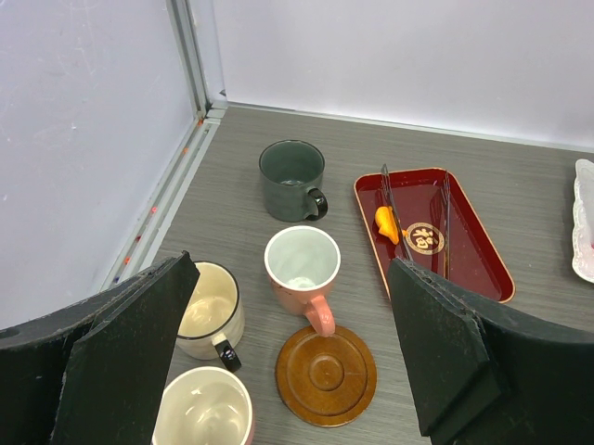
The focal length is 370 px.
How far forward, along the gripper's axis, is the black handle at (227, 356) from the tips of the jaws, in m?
Still 0.046 m.
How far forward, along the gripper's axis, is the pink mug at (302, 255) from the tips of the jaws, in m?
Still 0.172 m.
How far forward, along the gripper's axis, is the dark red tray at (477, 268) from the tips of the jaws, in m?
Still 0.187 m.
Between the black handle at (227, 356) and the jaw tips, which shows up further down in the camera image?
In the camera image, the black handle at (227, 356) appears further down.
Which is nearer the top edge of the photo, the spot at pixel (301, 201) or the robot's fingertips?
The spot at pixel (301, 201) is closer to the top edge than the robot's fingertips.
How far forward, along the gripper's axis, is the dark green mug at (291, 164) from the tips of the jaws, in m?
Still 0.335 m.
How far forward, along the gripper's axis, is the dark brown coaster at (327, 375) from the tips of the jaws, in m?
Still 0.045 m.
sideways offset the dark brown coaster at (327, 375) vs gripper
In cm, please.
3.6 cm right, more or less.
